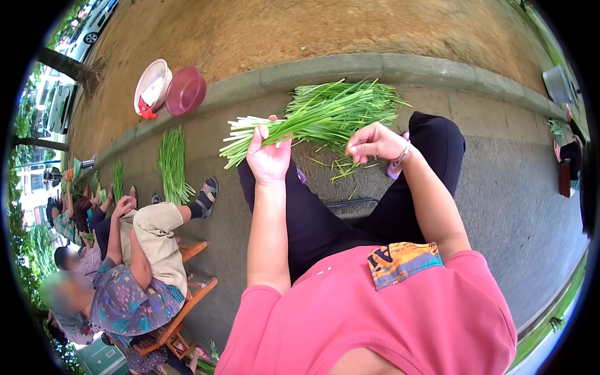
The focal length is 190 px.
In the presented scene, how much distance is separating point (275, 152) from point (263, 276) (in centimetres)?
23.5

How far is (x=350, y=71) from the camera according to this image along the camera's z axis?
0.624 meters

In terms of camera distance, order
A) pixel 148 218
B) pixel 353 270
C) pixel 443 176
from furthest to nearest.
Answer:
pixel 148 218, pixel 443 176, pixel 353 270

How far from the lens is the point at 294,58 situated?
0.720m

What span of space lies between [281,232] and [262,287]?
11.2 cm

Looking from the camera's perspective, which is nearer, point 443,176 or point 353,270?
point 353,270

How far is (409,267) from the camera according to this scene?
0.207m

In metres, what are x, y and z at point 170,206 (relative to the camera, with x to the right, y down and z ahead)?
(-0.555, 0.070, 0.672)

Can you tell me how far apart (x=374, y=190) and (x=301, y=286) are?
61.6cm

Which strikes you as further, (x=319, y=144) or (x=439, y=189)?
(x=319, y=144)

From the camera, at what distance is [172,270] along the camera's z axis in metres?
0.619

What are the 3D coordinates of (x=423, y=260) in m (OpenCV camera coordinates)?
(0.161, 0.094, 0.204)

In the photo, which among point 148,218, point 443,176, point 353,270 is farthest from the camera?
point 148,218

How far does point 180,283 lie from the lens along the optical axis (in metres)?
0.635

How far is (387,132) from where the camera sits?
307 mm

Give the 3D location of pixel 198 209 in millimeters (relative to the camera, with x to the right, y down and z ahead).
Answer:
(-533, 102, 890)

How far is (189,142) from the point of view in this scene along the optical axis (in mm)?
965

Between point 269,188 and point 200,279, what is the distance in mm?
1100

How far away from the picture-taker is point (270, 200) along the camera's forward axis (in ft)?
1.148

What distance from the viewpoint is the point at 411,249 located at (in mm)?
230

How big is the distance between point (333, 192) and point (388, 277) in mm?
618

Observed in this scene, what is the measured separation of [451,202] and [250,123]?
0.414 m
